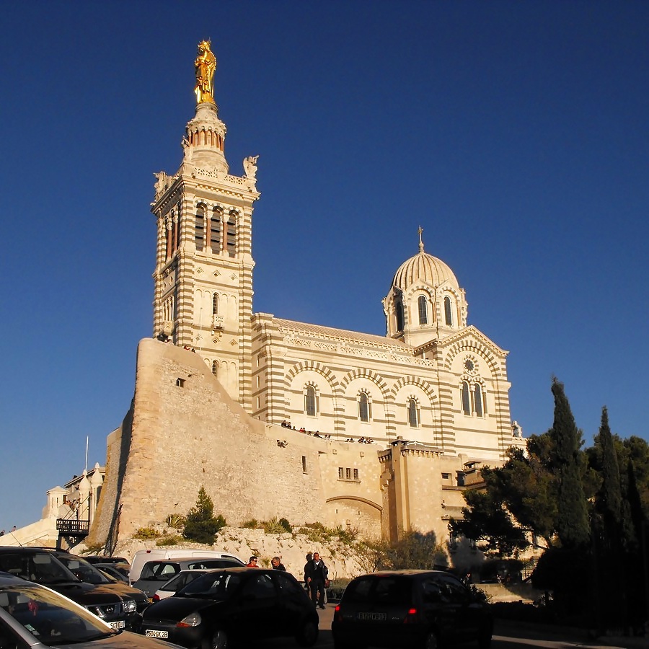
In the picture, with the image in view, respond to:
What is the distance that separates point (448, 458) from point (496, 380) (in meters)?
12.3

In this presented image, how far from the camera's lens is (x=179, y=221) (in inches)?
1882

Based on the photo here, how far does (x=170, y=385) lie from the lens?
98.5 feet

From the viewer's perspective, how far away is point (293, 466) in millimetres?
35312

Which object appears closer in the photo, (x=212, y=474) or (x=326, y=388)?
(x=212, y=474)

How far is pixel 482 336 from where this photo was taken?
52.3 m

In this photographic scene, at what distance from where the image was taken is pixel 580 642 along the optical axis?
13.9 metres

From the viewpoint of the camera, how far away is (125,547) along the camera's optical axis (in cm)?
2531

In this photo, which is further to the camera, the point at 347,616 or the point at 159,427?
the point at 159,427

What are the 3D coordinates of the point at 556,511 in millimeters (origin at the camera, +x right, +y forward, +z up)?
(8967, 30250, -7237)

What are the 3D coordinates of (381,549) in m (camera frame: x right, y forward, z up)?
(2.34, 32.34, -9.32)

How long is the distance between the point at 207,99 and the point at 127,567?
40.1 m

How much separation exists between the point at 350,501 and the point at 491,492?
8165mm

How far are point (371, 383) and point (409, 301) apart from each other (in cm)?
992

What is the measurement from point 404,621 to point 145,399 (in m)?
19.4

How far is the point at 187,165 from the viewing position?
158 ft

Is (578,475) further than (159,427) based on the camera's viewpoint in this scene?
No

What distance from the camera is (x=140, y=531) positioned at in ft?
86.2

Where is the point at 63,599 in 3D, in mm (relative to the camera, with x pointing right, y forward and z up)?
(-2541, 7602, -2674)

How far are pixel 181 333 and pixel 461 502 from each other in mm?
17681

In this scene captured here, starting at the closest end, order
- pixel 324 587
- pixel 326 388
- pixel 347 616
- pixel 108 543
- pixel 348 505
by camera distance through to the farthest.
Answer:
pixel 347 616 < pixel 324 587 < pixel 108 543 < pixel 348 505 < pixel 326 388

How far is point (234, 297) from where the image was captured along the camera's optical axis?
1820 inches

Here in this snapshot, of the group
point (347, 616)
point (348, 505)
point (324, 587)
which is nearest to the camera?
point (347, 616)
